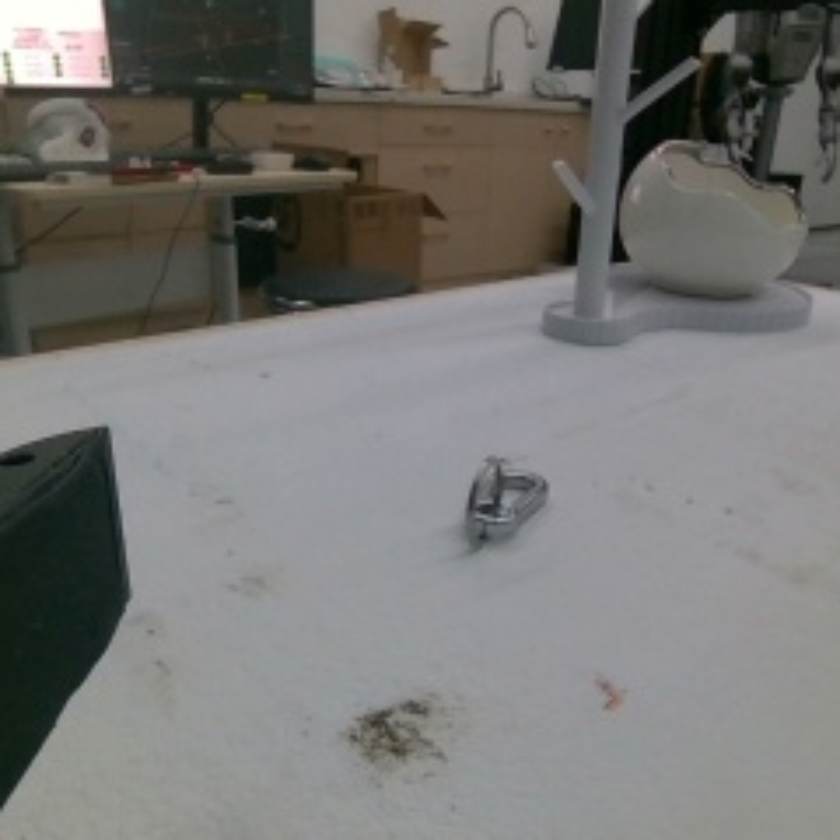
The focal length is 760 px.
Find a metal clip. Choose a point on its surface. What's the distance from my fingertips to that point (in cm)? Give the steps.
Where the fingertips would meet: at (474, 470), depth: about 11.4 cm
Metal clip: at (495, 516), depth: about 26.9 cm
Forward = object depth - fingertip depth = 26.9 - 11.4 = 15.5 cm
Right of the fingertips: about 2.1 cm
Down from the fingertips: about 2.6 cm
Distance = sqrt(forward^2 + right^2 + down^2) = sqrt(15.5^2 + 2.1^2 + 2.6^2) = 15.9 cm
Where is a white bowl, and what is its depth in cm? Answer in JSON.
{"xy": [712, 222], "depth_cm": 52.5}
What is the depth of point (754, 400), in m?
0.401
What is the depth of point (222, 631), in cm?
20.9
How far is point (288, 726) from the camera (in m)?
0.178
